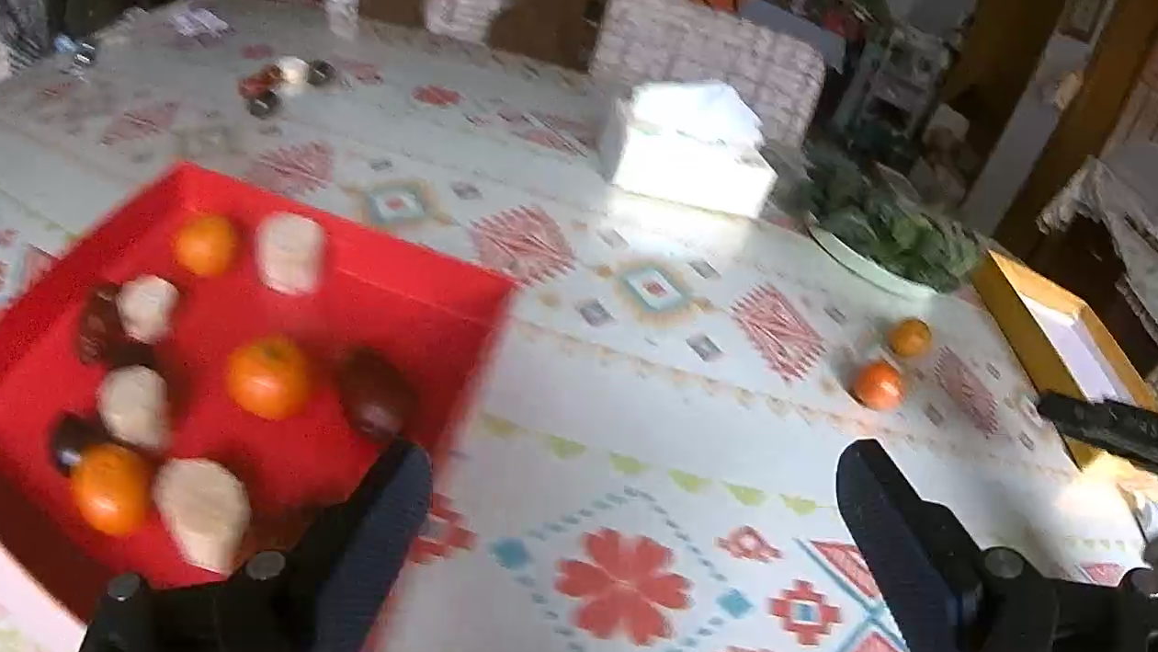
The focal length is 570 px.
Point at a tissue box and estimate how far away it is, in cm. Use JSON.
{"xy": [646, 160], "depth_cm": 44.7}
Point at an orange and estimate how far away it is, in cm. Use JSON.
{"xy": [268, 376], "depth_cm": 18.5}
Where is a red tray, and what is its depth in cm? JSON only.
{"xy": [426, 310], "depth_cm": 28.3}
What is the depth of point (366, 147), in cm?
39.8
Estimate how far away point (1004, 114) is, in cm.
270.7
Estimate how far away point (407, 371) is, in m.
0.249
